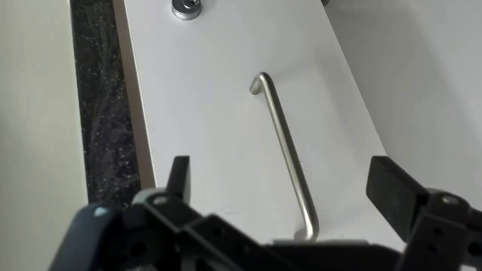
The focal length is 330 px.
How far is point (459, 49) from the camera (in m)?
0.356
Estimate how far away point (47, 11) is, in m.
1.008
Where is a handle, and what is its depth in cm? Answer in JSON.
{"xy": [287, 147], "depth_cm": 18.6}
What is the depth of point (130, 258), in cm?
11.3
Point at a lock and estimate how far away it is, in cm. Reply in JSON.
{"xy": [186, 5], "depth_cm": 24.7}
